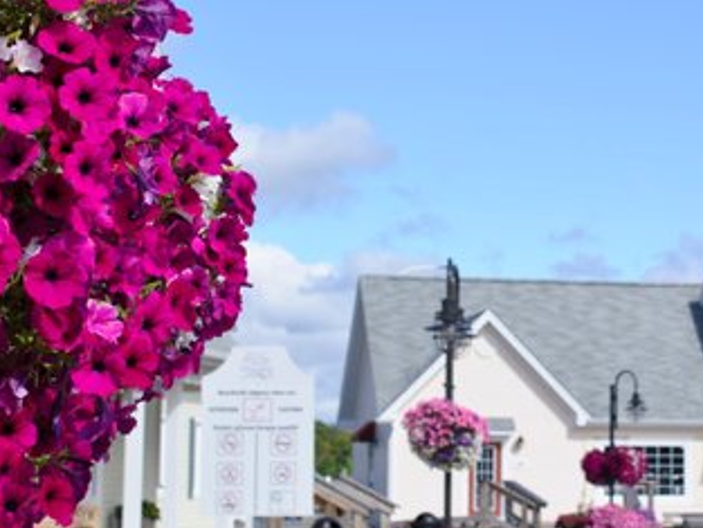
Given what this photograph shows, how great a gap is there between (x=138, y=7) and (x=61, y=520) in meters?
1.02

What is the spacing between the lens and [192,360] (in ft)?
14.3

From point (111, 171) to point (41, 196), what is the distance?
172 mm

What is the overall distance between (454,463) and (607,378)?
657 inches

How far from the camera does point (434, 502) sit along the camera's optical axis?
4499 centimetres

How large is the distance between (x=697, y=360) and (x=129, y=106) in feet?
153

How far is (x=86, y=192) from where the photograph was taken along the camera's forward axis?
11.6ft

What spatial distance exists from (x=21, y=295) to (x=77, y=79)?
0.39 m

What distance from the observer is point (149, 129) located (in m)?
3.85

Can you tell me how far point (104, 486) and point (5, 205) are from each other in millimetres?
30624

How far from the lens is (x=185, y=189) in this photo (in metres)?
4.17

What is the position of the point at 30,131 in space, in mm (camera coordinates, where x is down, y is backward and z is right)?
(-226, -3480, -541)

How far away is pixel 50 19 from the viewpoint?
3658 mm

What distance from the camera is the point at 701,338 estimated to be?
165 ft

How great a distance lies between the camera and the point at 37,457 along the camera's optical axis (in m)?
3.64

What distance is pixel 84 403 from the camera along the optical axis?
3.71 metres

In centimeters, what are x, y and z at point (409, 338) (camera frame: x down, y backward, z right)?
(180, -4810, 143)

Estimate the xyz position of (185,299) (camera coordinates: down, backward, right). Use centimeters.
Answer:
(7, -395, -32)
